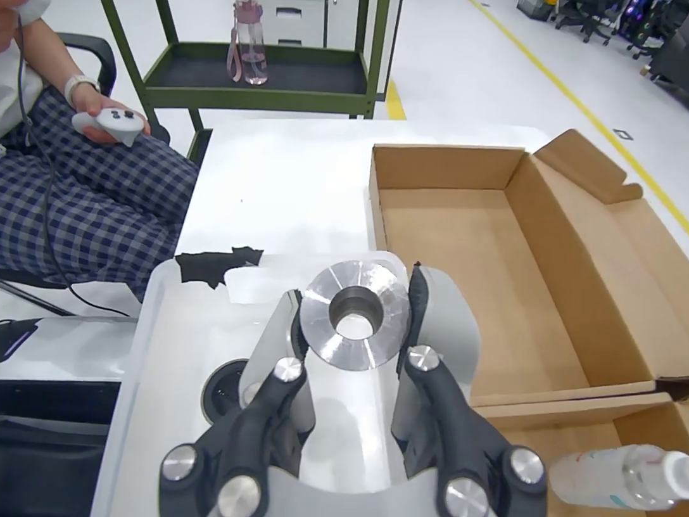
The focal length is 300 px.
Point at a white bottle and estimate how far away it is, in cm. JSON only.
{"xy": [628, 477], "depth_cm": 17.6}
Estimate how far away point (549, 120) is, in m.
1.861
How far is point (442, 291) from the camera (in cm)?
10.6
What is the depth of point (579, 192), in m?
0.420
